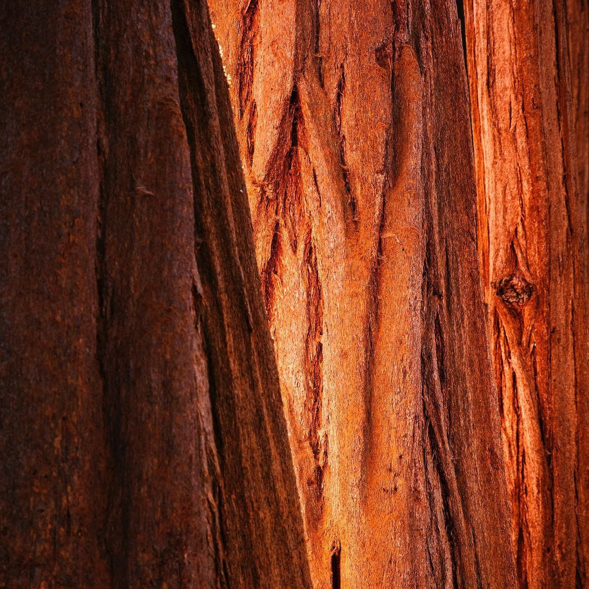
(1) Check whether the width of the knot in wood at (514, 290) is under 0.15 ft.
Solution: No
